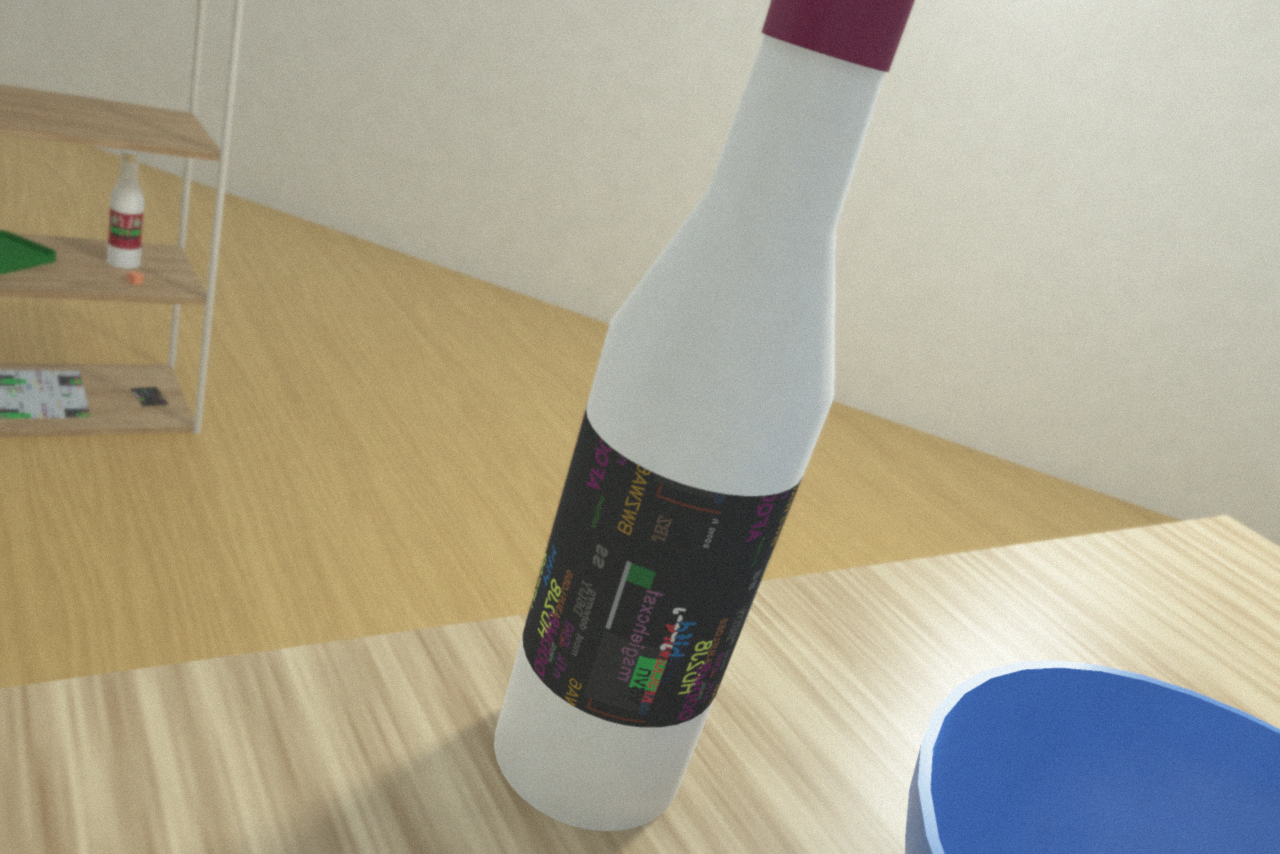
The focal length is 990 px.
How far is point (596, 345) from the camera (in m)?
3.226
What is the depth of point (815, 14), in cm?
20.7
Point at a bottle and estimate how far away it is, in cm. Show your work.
Pixel: (696, 437)
Edges: (596, 371), (818, 434)
Size in the image = √((818 − 596)² + (434 − 371)²) = 231 px
Real size ≈ 5.7 cm
Depth = focal length × real size ÷ size in the image = 990 × 5.7 ÷ 231 = 24.4 cm
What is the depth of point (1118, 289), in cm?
305.6
